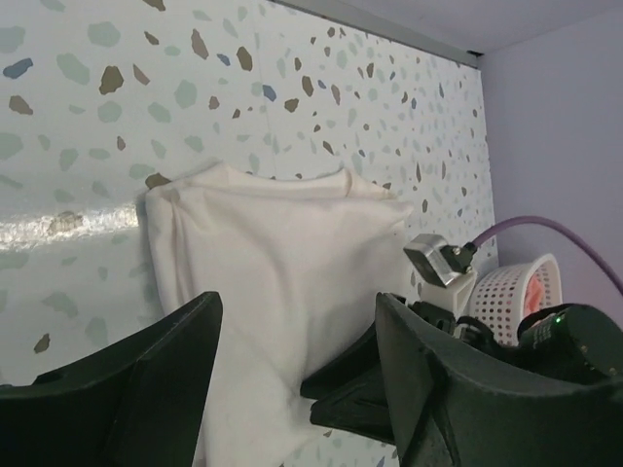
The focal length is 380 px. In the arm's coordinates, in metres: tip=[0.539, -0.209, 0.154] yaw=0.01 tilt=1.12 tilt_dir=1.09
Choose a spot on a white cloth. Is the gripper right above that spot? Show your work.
White cloth: pixel (297, 255)
Going straight down, the gripper lands at: (153, 284)
Offset right in the image ≈ 0.114 m
Offset up in the image ≈ 0.021 m
Image right, in the arm's axes = (cos(yaw), sin(yaw)) = (cos(0.01), sin(0.01)) = (1.000, 0.010)
Image up, in the arm's axes = (-sin(yaw), cos(yaw)) = (-0.010, 1.000)
Move = offset right × image right + offset up × image up = 0.114 × (1.000, 0.010) + 0.021 × (-0.010, 1.000) = (0.114, 0.022) m
Goal = tip + move = (0.539, -0.209) + (0.114, 0.022) = (0.653, -0.187) m
Distance to move = √(0.114² + 0.022²) = 0.116 m
Lined up (within 0.02 m)? 0.116 ≥ 0.02, so no
